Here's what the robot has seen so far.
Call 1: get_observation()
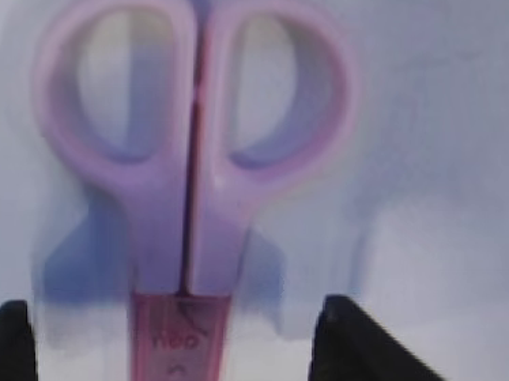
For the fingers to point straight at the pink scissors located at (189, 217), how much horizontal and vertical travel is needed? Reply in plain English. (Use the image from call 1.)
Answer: 0.1 inches to the right and 0.7 inches up.
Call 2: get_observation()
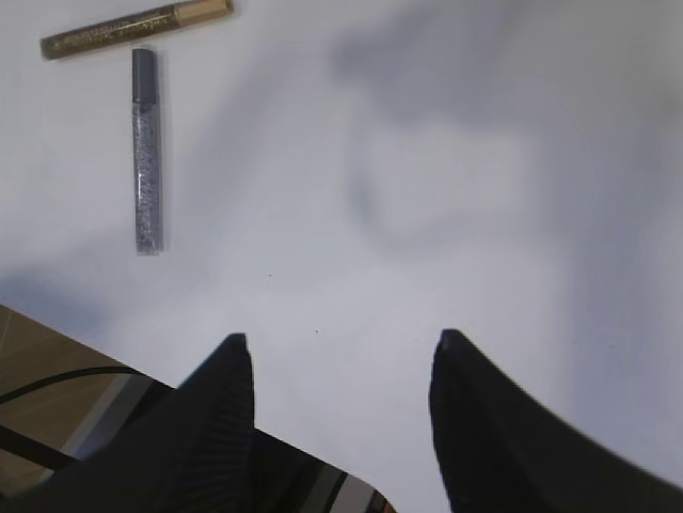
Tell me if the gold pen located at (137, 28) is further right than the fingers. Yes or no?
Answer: no
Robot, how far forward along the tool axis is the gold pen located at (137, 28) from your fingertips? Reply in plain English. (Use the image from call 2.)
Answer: Looks like 10.1 inches.
